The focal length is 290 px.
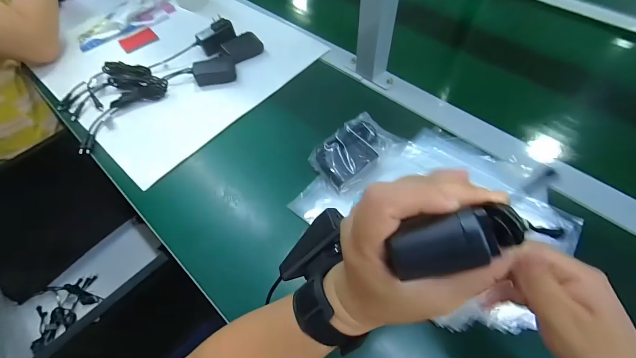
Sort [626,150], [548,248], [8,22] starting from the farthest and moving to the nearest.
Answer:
[626,150]
[8,22]
[548,248]

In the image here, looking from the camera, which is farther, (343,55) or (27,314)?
(27,314)

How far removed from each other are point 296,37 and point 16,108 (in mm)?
580

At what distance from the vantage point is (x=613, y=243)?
40.3cm

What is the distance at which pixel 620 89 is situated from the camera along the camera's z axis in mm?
1045

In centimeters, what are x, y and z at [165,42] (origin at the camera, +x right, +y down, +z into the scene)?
(-32.2, -28.8, 61.4)

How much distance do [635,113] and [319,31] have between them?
107.1 cm

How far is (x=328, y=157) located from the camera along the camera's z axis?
39.7 centimetres

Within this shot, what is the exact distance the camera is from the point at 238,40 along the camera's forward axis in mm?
560

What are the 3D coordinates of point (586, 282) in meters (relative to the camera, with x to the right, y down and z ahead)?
(0.170, 0.065, 0.185)

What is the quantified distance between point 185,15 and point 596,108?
149.0 cm

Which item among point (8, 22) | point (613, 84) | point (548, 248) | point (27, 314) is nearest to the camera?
point (548, 248)

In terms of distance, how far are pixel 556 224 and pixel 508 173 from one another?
7.9 cm

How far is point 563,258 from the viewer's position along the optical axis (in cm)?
19.6

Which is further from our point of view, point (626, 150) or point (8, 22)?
point (626, 150)

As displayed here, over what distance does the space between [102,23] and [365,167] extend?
0.687m

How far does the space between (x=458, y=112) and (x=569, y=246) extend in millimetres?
233

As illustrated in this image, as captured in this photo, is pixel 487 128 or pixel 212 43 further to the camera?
pixel 212 43

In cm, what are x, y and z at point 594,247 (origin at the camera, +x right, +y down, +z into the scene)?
(40.9, 10.1, 43.1)

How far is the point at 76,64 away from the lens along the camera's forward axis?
58.8 cm

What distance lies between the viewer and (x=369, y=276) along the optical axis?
0.488 ft

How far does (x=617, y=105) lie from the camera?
1.042 m

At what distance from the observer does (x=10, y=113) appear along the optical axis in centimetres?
58.2
